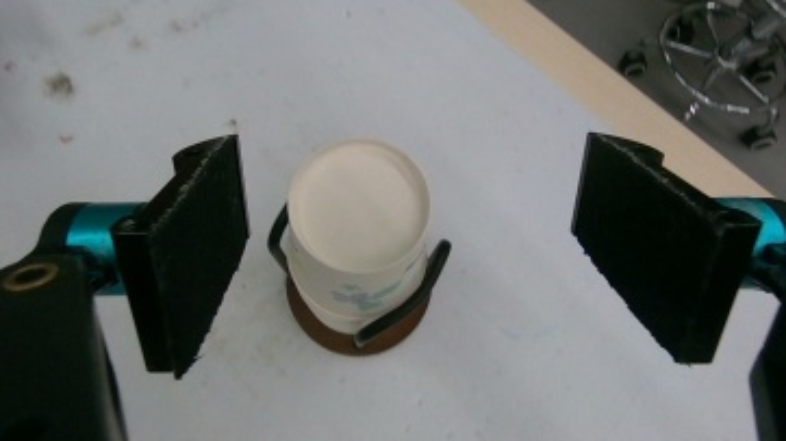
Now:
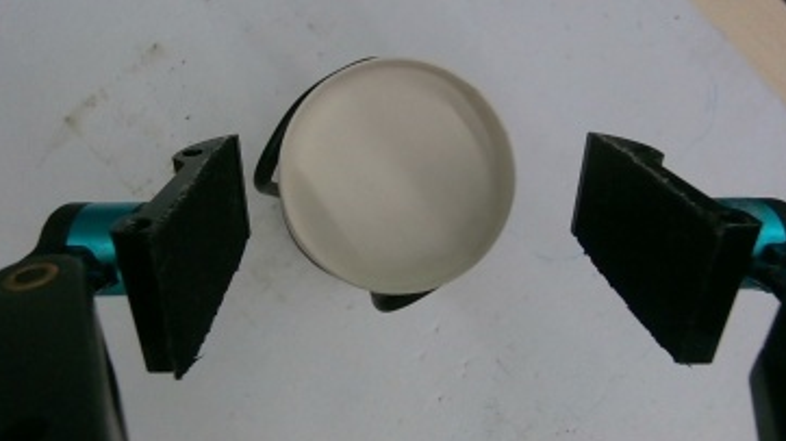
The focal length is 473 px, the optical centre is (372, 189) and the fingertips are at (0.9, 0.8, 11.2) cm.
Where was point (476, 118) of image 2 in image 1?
[413, 180]
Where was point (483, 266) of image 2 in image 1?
[455, 341]
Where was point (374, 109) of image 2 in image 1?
[346, 172]
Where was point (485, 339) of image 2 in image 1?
[465, 411]
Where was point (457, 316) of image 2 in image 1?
[437, 388]
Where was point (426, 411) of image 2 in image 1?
out of view
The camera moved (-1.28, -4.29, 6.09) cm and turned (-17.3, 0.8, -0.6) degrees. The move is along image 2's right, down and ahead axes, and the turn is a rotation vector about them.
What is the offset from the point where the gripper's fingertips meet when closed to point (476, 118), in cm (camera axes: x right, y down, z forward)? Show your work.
In image 1: (413, 180)
Lens distortion: small
Without the rotation = (413, 180) rotated by (17.3, -0.8, 0.6) degrees = (409, 32)
Disparity in y = 32 - 118 = -86 px
Pixels from centre = 32 - 189 = -157 px
Depth = (focal length * move down - pixels from centre * move ahead) / disparity = (473 * (-4.29) - (-157) * 6.09) / (-86) = (-2029.17 - (-956.13)) / (-86) = -1073.04 / (-86) = 12.5 cm
Right of the camera = (x - centre x) * depth / focal length = (476 - 372) * 12.5 / 473 = 2.7 cm
Down from the camera = (y - centre y) * depth / focal length = (118 - 189) * 12.5 / 473 = -1.9 cm
Offset = (right, down, depth) - fingertips = (2.7, -1.9, 12.5) - (0.9, 0.8, 11.2) = (1.8, -2.7, 1.3) cm
Between the fingers? no
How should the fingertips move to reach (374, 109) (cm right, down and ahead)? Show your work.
In image 1: (346, 172)
Lens distortion: small
Without the rotation = (346, 172) rotated by (17.3, -0.8, 0.6) degrees = (339, 22)
Disparity in y = 22 - 109 = -87 px
Pixels from centre = 22 - 189 = -167 px
Depth = (focal length * move down - pixels from centre * move ahead) / disparity = (473 * (-4.29) - (-167) * 6.09) / (-87) = (-2029.17 - (-1017.03)) / (-87) = -1012.14 / (-87) = 11.6 cm
Right of the camera = (x - centre x) * depth / focal length = (374 - 372) * 11.6 / 473 = 0.0 cm
Down from the camera = (y - centre y) * depth / focal length = (109 - 189) * 11.6 / 473 = -2.0 cm
Offset = (right, down, depth) - fingertips = (0.0, -2.0, 11.6) - (0.9, 0.8, 11.2) = (-0.9, -2.8, 0.4) cm
Between the fingers? no
